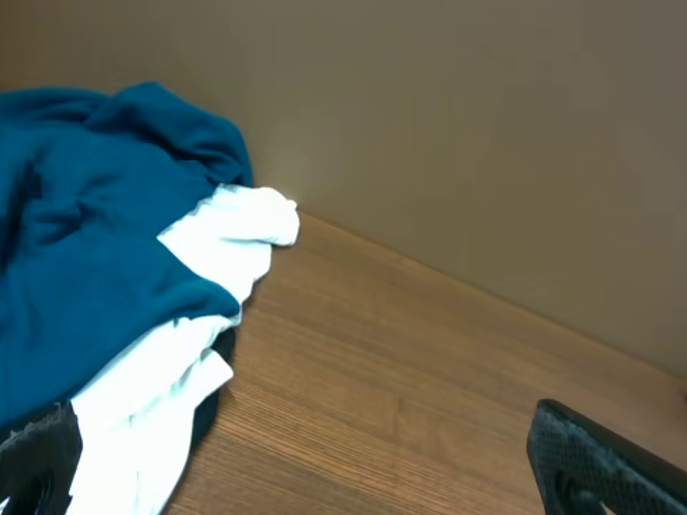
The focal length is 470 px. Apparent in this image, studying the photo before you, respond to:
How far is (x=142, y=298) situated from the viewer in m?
0.301

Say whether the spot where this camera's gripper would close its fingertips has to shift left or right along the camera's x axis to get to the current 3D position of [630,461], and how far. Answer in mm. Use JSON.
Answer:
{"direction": "right", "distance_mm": 50}

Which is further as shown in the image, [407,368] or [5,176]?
[407,368]

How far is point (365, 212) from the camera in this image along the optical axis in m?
0.617

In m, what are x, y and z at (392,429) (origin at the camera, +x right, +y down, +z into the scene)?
(0.037, 0.130, 0.353)

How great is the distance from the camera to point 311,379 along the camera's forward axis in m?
0.361

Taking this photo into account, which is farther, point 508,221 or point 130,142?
point 508,221

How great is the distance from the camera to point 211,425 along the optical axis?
0.939 feet

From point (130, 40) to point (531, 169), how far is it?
504 mm

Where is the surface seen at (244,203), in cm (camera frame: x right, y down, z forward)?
(-11.5, -6.2, 53.1)

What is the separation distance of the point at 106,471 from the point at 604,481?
217mm

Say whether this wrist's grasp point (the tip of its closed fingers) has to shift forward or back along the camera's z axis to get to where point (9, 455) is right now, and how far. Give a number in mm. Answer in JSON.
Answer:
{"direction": "back", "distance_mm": 26}

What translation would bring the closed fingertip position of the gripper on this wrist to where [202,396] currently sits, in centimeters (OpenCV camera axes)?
(-7.9, 5.2, 18.6)

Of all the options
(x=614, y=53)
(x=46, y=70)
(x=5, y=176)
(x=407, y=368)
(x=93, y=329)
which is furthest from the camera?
(x=46, y=70)

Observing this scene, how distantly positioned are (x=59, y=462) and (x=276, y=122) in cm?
53.1

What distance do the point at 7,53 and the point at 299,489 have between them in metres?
0.642

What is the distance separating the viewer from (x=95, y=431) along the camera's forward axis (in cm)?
22.5

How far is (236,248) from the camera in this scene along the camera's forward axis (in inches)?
18.11

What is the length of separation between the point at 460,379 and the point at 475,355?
58mm

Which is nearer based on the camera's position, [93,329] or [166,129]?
[93,329]

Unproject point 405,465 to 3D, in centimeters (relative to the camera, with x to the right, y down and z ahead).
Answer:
(4.3, 14.6, 32.9)

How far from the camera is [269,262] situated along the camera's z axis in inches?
18.94

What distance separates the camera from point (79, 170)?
0.404 meters

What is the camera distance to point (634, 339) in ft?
2.179

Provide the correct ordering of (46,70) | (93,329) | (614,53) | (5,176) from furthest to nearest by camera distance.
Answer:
(46,70) → (614,53) → (5,176) → (93,329)

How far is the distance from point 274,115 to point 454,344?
34.2 centimetres

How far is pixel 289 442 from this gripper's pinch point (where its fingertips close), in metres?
0.228
